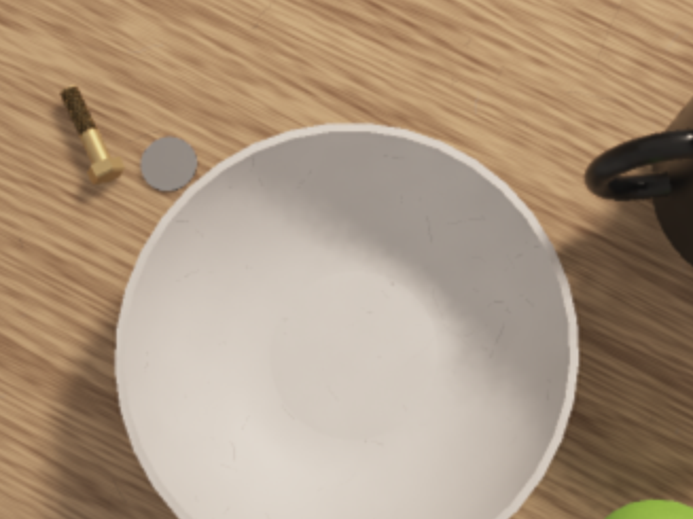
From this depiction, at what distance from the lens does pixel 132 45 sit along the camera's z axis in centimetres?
46.2

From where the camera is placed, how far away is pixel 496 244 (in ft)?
1.37

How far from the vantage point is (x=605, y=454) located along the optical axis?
0.42 meters

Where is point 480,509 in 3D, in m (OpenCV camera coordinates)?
(0.048, 0.089, 0.392)

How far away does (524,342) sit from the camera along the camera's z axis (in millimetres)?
413

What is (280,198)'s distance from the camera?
42.7cm

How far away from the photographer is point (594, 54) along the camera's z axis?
0.45 meters

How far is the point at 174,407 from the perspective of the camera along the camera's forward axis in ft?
1.36

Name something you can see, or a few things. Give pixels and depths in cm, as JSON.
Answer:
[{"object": "bowl", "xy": [346, 354], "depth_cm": 43.3}, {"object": "coin", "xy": [168, 164], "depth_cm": 45.1}]

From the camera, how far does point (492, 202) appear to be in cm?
40.7
